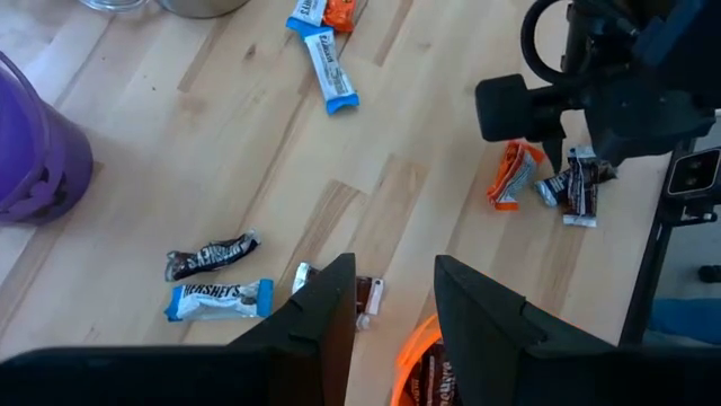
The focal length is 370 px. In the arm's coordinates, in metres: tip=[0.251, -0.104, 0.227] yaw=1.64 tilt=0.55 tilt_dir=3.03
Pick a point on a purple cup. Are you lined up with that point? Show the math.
Purple cup: at (46, 153)
Spot straight below the gripper: (347, 275)
Gap right in the image ≈ -0.234 m
Gap up in the image ≈ 0.090 m
Image right, in the arm's axes = (cos(yaw), sin(yaw)) = (cos(1.64), sin(1.64)) = (-0.069, 0.998)
Image up, in the arm's axes = (-sin(yaw), cos(yaw)) = (-0.998, -0.069)
Move = gap right × image right + gap up × image up = -0.234 × (-0.069, 0.998) + 0.090 × (-0.998, -0.069) = (-0.074, -0.240) m
Target = tip + move = (0.251, -0.104) + (-0.074, -0.240) = (0.177, -0.344) m
Length of the move = √((-0.074)² + (-0.240)²) = 0.251 m
Lined up (within 0.02 m)? 0.251 ≥ 0.02, so no
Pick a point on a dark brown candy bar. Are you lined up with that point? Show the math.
Dark brown candy bar: at (221, 253)
Spot straight below the gripper: (347, 275)
Gap right in the image ≈ -0.112 m
Gap up in the image ≈ 0.020 m
Image right, in the arm's axes = (cos(yaw), sin(yaw)) = (cos(1.64), sin(1.64)) = (-0.069, 0.998)
Image up, in the arm's axes = (-sin(yaw), cos(yaw)) = (-0.998, -0.069)
Move = gap right × image right + gap up × image up = -0.112 × (-0.069, 0.998) + 0.020 × (-0.998, -0.069) = (-0.012, -0.113) m
Target = tip + move = (0.251, -0.104) + (-0.012, -0.113) = (0.239, -0.217) m
Length of the move = √((-0.012)² + (-0.113)²) = 0.114 m
Lined up (within 0.02 m)? 0.114 ≥ 0.02, so no
